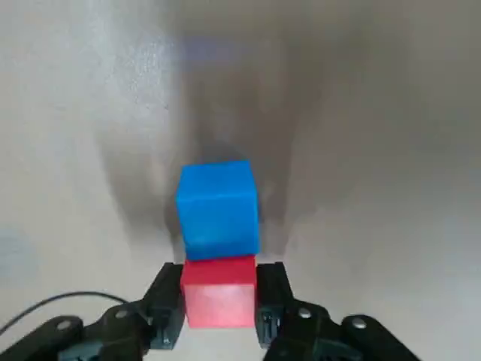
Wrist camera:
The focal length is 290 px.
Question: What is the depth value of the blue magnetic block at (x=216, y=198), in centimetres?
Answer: 12.1 cm

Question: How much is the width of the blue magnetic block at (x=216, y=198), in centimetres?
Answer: 3.3 cm

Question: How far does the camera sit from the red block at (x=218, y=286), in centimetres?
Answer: 11.9 cm

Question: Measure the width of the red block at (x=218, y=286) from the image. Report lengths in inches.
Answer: 1.2 in

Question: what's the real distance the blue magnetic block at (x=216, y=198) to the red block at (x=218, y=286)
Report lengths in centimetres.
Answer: 3.6 cm

